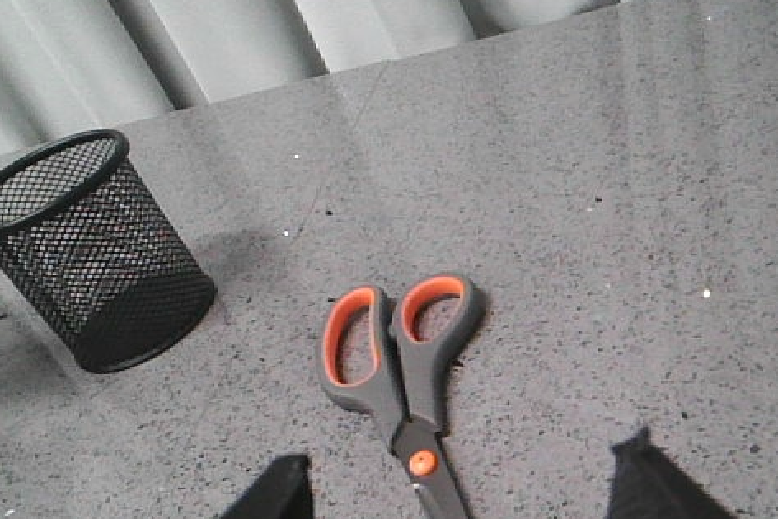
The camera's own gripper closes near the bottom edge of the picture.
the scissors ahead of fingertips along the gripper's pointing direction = 20.0 centimetres
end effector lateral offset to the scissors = 2.4 centimetres to the left
